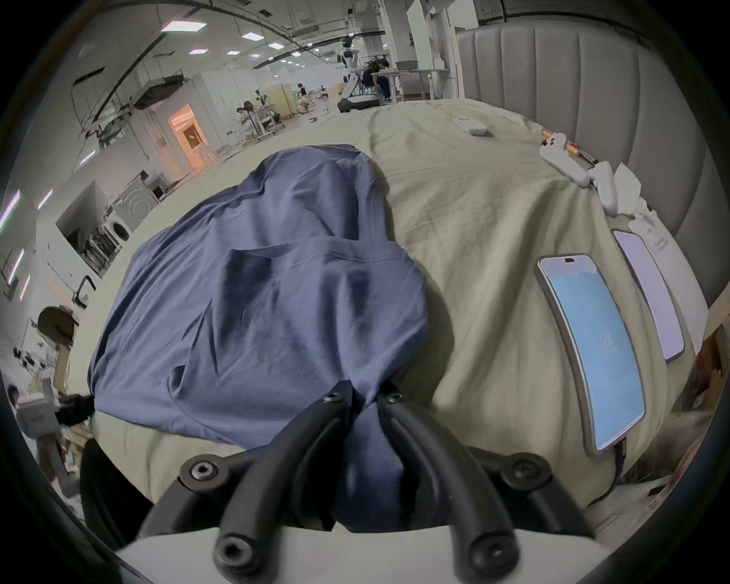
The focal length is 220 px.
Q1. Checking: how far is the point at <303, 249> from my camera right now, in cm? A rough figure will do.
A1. about 17 centimetres

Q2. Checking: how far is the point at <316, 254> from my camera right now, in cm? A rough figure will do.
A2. about 16 centimetres

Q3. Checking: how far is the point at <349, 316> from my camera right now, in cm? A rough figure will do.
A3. about 12 centimetres

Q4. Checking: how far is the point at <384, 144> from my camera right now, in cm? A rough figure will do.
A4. about 33 centimetres

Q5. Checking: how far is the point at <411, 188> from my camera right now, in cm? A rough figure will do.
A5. about 22 centimetres

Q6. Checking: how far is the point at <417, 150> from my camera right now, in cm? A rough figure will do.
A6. about 29 centimetres

